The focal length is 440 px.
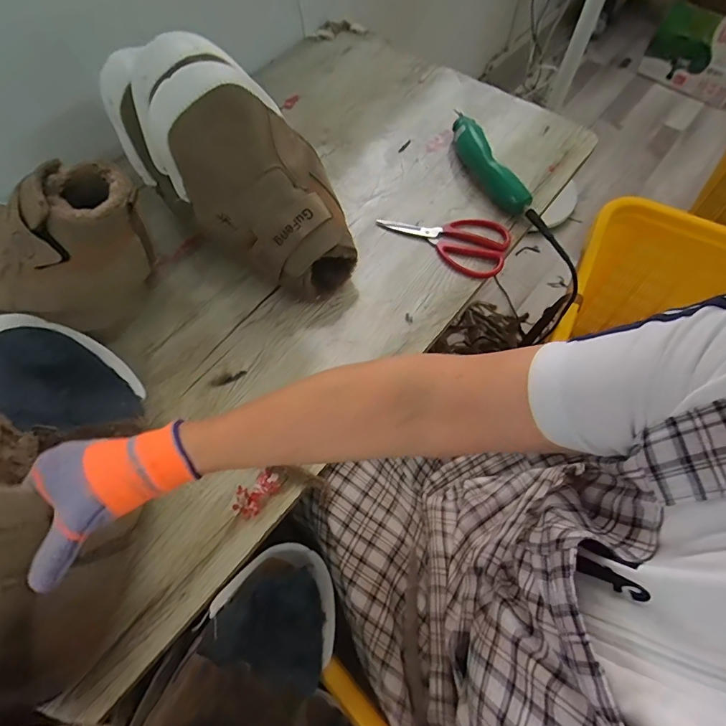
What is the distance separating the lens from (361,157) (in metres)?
0.74

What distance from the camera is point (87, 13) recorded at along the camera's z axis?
760mm

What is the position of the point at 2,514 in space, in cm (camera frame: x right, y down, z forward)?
(-25.0, 10.5, 30.4)

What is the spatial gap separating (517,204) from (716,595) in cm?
57.3

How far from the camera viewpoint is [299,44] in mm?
894

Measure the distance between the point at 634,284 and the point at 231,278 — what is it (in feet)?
2.86

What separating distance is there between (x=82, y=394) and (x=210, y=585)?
0.24m

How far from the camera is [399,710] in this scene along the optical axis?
385mm

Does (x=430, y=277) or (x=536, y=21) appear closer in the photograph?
(x=430, y=277)

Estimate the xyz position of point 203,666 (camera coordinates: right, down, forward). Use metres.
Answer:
(-0.147, 0.280, 0.405)

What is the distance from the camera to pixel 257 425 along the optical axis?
13.38 inches

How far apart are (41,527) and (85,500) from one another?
0.127ft

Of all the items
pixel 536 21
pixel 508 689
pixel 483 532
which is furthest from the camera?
pixel 536 21

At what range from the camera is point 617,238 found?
2.967ft

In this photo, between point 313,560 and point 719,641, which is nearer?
point 719,641

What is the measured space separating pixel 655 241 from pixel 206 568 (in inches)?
37.94

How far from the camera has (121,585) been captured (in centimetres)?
39.7

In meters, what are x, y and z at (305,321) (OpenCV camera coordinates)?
(-0.075, -0.054, 0.572)

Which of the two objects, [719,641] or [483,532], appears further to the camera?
[483,532]

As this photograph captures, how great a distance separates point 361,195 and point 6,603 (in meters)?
0.62

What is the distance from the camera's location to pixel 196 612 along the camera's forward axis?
412mm

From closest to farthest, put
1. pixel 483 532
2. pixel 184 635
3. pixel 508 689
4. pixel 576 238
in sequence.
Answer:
pixel 508 689
pixel 184 635
pixel 483 532
pixel 576 238

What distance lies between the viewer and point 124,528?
15.43 inches
